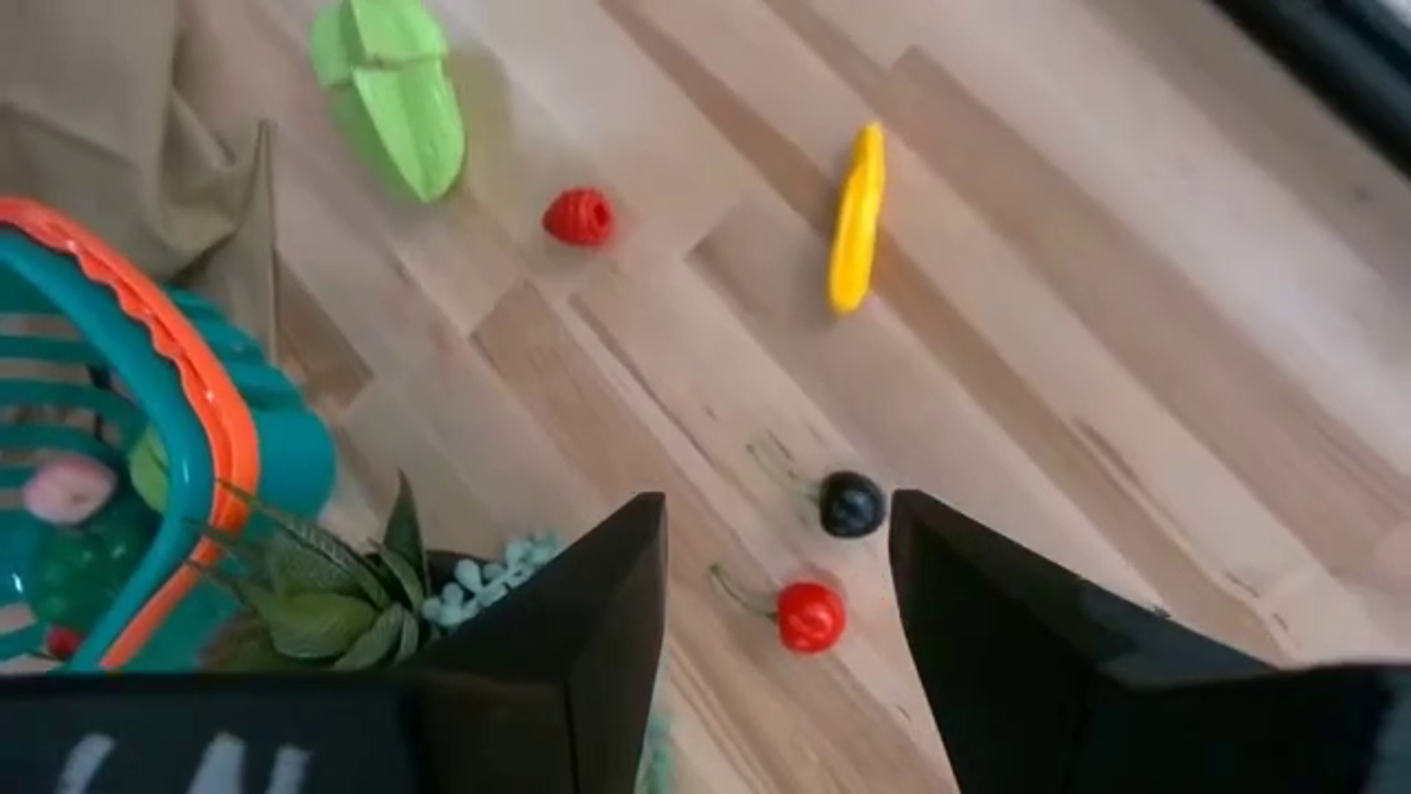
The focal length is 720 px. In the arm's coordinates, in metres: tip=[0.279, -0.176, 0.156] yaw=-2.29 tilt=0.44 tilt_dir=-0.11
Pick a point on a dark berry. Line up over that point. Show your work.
Dark berry: pixel (852, 506)
Where the gripper would land: (861, 447)
Error right in the image ≈ -0.002 m
Error up in the image ≈ -0.019 m
Image right, in the arm's axes = (cos(yaw), sin(yaw)) = (cos(-2.29), sin(-2.29)) = (-0.659, -0.752)
Image up, in the arm's axes = (-sin(yaw), cos(yaw)) = (0.752, -0.659)
Move = error right × image right + error up × image up = -0.002 × (-0.659, -0.752) + (-0.019) × (0.752, -0.659) = (-0.013, 0.014) m
New position = tip + move = (0.279, -0.176) + (-0.013, 0.014) = (0.266, -0.162) m
Distance to move = √((-0.013)² + 0.014²) = 0.019 m
Lined up already (within 0.02 m)? 0.019 < 0.02, so yes
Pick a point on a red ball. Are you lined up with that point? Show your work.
Red ball: pixel (810, 614)
Where the gripper would land: (861, 447)
Error right in the image ≈ -0.017 m
Error up in the image ≈ -0.060 m
Image right, in the arm's axes = (cos(yaw), sin(yaw)) = (cos(-2.29), sin(-2.29)) = (-0.659, -0.752)
Image up, in the arm's axes = (-sin(yaw), cos(yaw)) = (0.752, -0.659)
Move = error right × image right + error up × image up = -0.017 × (-0.659, -0.752) + (-0.060) × (0.752, -0.659) = (-0.034, 0.052) m
New position = tip + move = (0.279, -0.176) + (-0.034, 0.052) = (0.245, -0.124) m
Distance to move = √((-0.034)² + 0.052²) = 0.062 m
Lined up (within 0.02 m)? 0.062 ≥ 0.02, so no
